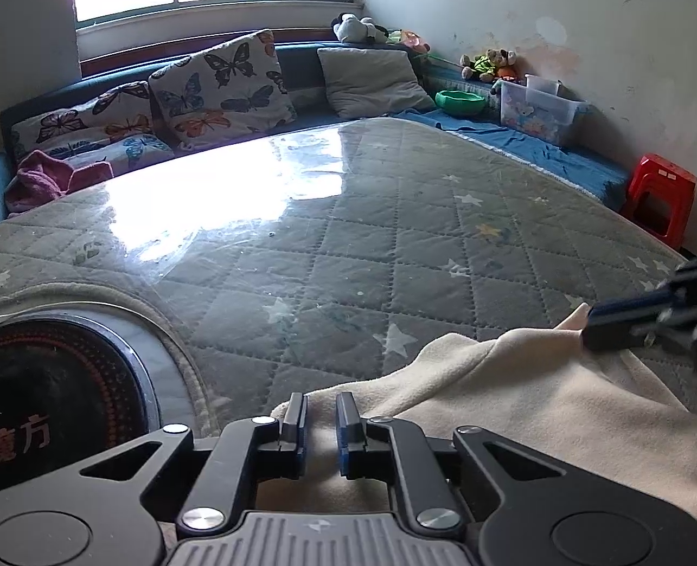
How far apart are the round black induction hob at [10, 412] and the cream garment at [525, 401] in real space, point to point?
~0.282 m.
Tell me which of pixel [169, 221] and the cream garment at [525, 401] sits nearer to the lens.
The cream garment at [525, 401].
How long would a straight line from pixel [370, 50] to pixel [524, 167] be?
~1.851 m.
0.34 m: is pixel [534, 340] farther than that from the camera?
No.
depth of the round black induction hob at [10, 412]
~0.165 m.
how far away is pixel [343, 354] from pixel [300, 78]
~2.010 m.
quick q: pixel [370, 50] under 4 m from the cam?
Yes.
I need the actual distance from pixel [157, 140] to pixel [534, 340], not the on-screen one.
~1.652 m.
